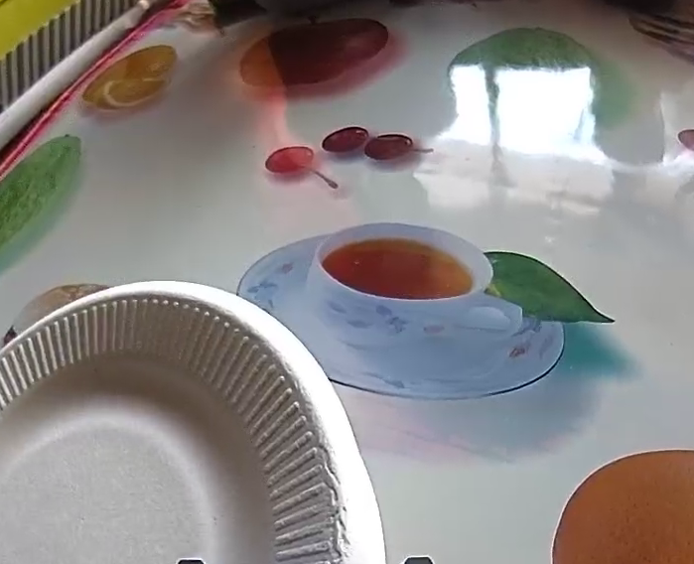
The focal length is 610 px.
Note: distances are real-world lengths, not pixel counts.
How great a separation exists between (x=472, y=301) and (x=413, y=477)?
0.200 ft

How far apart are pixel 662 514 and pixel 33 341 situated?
7.64 inches

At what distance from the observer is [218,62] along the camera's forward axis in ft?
1.121

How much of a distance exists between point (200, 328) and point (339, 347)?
0.048 m

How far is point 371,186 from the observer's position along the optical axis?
0.775 ft

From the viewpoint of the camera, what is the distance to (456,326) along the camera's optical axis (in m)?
0.185

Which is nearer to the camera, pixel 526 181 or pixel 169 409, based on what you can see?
pixel 169 409

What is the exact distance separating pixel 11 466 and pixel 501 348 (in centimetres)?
15.7

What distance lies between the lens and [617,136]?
233 millimetres

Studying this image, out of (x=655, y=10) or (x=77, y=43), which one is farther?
(x=77, y=43)

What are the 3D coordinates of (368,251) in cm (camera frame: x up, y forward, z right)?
(1.1, 21.3, 0.8)

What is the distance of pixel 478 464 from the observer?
0.155 metres

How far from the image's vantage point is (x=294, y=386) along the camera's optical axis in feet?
0.451

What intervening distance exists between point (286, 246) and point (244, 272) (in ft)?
0.059

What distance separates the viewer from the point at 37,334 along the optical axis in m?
0.180

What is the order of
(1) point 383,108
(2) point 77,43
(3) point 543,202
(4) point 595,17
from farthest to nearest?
(2) point 77,43 > (4) point 595,17 > (1) point 383,108 > (3) point 543,202

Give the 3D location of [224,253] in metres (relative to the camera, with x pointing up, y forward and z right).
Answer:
(0.011, 0.229, -0.046)

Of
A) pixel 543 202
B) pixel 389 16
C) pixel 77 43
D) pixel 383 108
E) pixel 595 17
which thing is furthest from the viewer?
pixel 77 43

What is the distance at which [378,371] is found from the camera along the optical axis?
18.0 cm

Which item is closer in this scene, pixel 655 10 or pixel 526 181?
pixel 526 181

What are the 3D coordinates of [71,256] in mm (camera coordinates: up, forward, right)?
(15, 252, -120)

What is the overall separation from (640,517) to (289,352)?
9.9cm

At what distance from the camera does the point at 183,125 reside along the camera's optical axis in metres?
0.300
